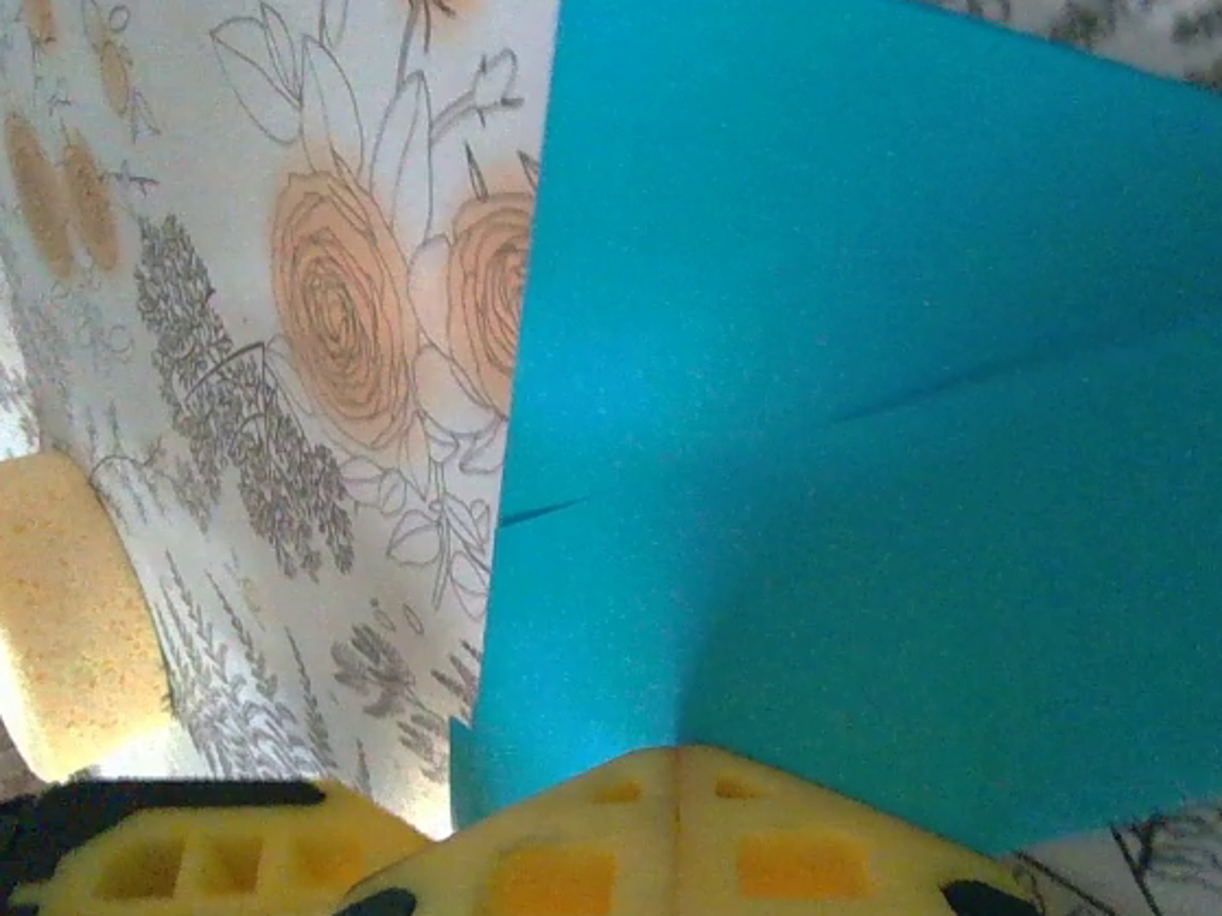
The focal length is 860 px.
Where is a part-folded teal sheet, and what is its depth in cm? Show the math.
Location: (934, 464)
Endpoints: (902, 812), (942, 13)
Span in the image = sqrt((942 - 902)^2 + (812 - 13)^2) = 800 px
Actual span ≈ 6.1 cm
Distance = focal length * actual span / span in the image = 860 * 6.1 / 800 = 6.6 cm
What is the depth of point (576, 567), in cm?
9.3
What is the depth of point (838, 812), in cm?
7.3
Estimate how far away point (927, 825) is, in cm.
7.1
